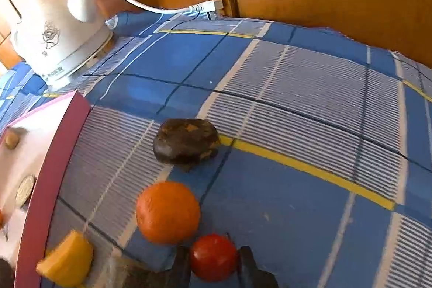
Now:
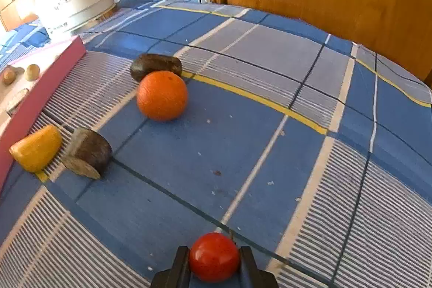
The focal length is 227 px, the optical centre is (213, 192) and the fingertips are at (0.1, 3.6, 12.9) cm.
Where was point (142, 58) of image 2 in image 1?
[166, 136]
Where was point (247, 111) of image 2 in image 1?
[309, 194]
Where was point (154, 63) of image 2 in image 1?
[182, 144]
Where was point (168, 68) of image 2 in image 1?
[201, 147]
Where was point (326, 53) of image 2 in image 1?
[373, 80]
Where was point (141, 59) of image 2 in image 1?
[164, 136]
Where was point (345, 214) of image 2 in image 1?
out of view
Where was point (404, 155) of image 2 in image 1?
out of view
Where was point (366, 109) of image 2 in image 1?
[425, 157]
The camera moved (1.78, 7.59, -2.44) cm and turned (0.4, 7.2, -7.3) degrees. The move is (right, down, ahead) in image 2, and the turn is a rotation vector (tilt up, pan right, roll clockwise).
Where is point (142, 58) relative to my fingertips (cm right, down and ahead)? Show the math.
Match in image 1: (166, 136)
Lens distortion: too large to triangulate
Estimated depth ≈ 17.4 cm
Right of the camera ≈ -6.5 cm
Down from the camera ≈ -12.2 cm
Offset = (right, down, depth) - fingertips = (-6.5, -12.2, 17.4) - (0.1, 3.6, 12.9) = (-6.6, -15.8, 4.5) cm
Would the fingertips close on that exact spot? no
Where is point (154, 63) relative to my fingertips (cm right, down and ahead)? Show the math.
Match in image 1: (182, 144)
Lens distortion: too large to triangulate
Estimated depth ≈ 16.8 cm
Right of the camera ≈ -5.1 cm
Down from the camera ≈ -11.1 cm
Offset = (right, down, depth) - fingertips = (-5.1, -11.1, 16.8) - (0.1, 3.6, 12.9) = (-5.2, -14.7, 3.9) cm
Would the fingertips close on that exact spot? no
